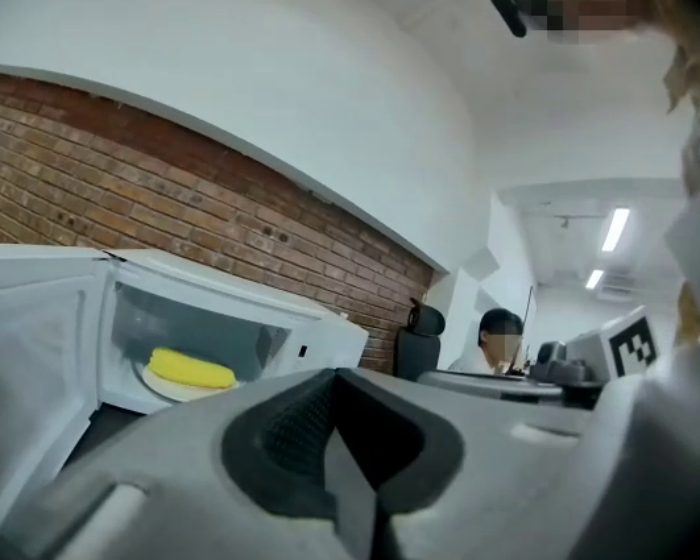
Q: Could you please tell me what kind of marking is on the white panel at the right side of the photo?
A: A black and white square-patterned marker
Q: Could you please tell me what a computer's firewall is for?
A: Blocking unwanted network traffic
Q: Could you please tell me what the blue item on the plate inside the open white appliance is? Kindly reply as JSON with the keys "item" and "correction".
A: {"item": "what looks like an ear of corn", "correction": "The item on the plate is yellow, not blue."}
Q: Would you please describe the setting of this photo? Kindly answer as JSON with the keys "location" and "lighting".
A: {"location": "an indoor room that looks like an office or lab", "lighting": "bright ceiling lights"}
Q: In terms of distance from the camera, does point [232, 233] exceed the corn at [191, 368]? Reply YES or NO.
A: YES.
